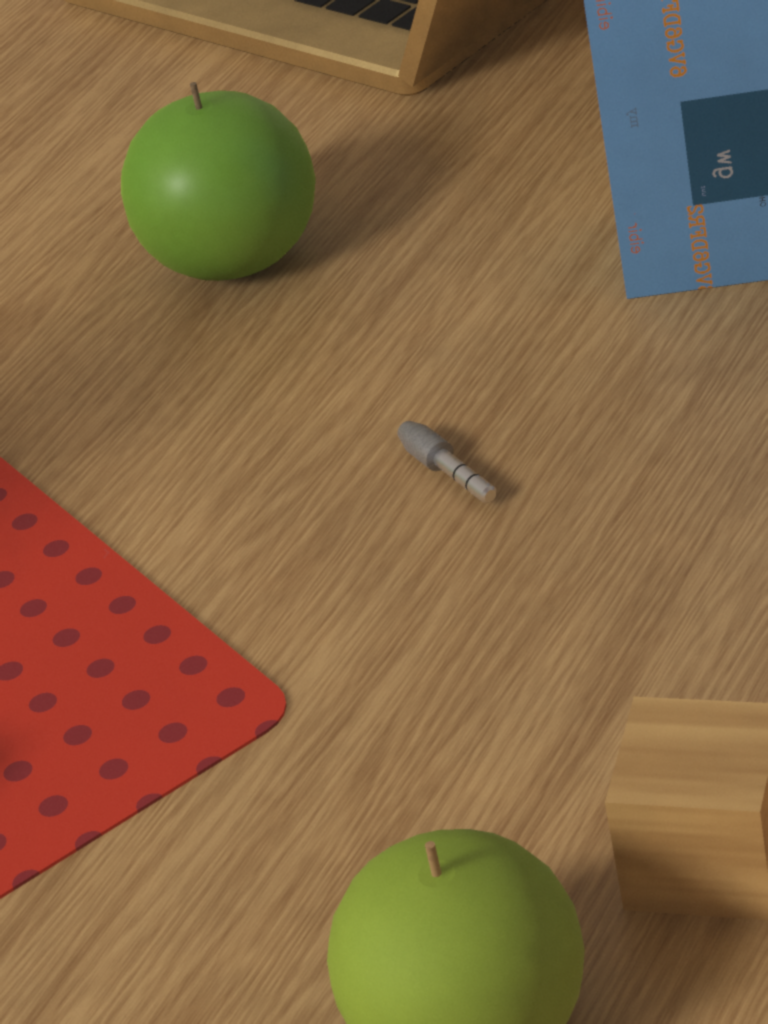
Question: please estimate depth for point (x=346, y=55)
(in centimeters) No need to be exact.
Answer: 111 cm

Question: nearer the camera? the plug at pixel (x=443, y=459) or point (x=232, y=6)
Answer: The plug at pixel (x=443, y=459)

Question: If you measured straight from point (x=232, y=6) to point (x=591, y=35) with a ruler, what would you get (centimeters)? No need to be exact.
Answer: 31 cm

